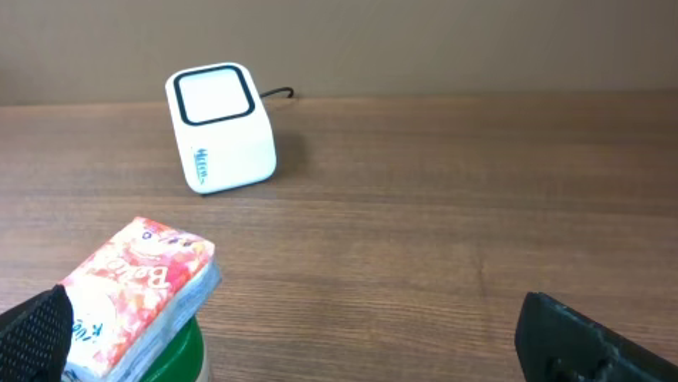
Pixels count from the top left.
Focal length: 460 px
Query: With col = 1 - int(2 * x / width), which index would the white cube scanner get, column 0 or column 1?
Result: column 1
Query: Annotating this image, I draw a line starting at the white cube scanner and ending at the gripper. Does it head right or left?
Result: right
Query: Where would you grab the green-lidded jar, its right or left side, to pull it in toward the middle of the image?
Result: right
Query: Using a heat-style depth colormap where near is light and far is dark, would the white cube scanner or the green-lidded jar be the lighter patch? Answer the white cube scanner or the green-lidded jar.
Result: the green-lidded jar
